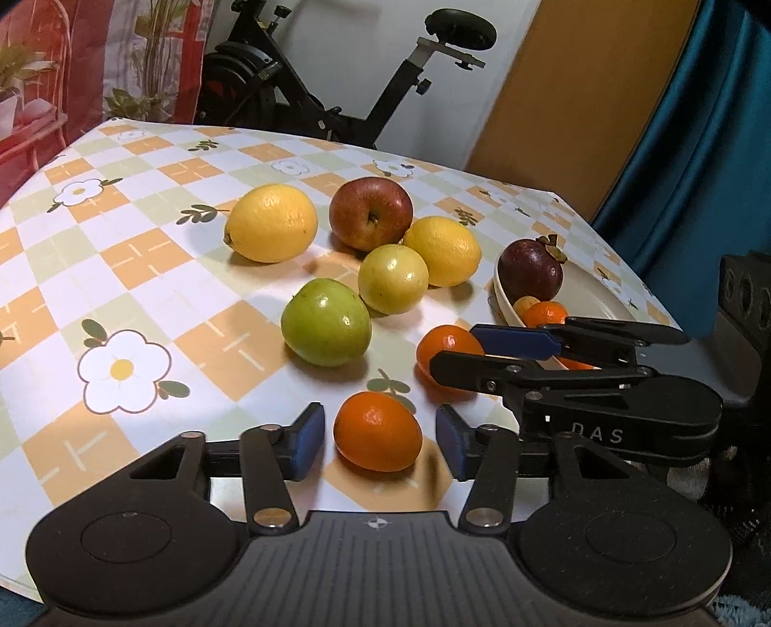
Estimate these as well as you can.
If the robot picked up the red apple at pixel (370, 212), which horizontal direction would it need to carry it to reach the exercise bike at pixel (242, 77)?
left
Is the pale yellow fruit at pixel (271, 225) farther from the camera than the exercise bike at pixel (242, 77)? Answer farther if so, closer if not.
closer
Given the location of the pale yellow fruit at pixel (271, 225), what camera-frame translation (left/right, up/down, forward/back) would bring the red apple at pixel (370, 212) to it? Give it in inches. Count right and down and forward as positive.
[-2.2, 0.8, -1.8]
